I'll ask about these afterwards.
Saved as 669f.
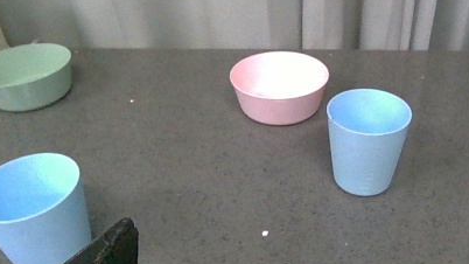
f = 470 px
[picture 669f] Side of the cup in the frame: right.
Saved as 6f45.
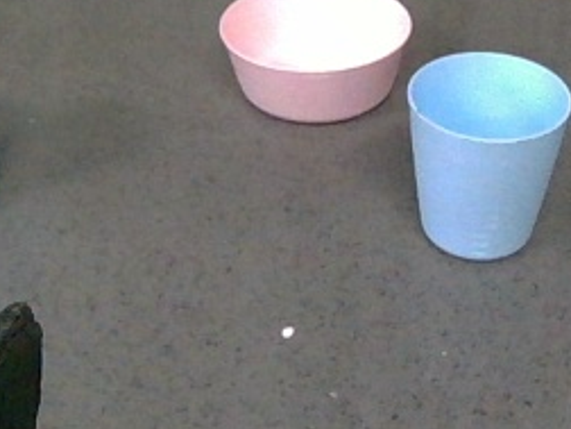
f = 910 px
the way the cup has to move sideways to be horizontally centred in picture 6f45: left.
